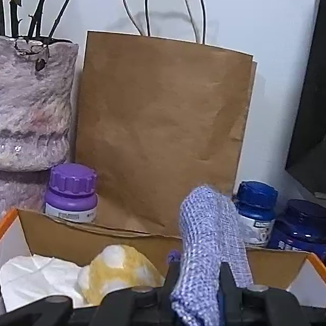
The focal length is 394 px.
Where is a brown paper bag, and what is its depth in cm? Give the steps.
Position in the image: (161, 135)
Edges: (79, 88), (246, 115)
Apparent size = sqrt((246 - 79)^2 + (115 - 88)^2) = 169 px
True size: about 20.7 cm
Distance = focal length * true size / apparent size = 394 * 20.7 / 169 = 48.3 cm
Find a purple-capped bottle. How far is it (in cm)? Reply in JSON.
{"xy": [71, 193], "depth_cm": 41.3}
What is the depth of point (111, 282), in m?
0.27
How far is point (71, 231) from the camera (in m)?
0.39
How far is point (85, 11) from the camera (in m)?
0.47
